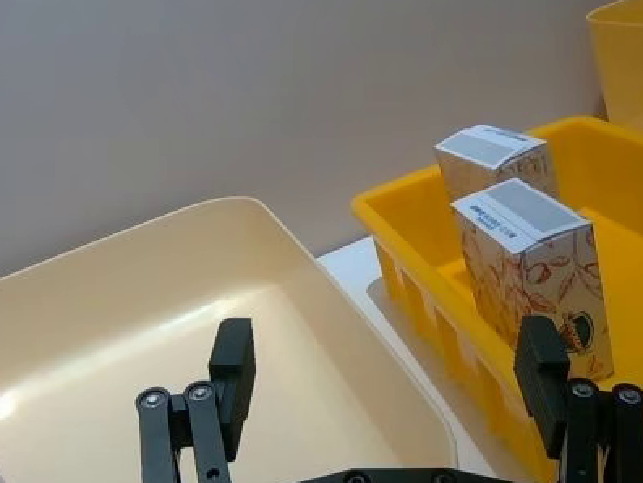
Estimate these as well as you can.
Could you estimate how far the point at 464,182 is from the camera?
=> 35.3 cm
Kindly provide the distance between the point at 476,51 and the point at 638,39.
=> 12.1 cm
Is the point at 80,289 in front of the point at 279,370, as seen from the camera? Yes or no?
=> No
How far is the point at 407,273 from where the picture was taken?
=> 32.8 cm
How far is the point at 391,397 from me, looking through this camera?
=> 28.6 cm
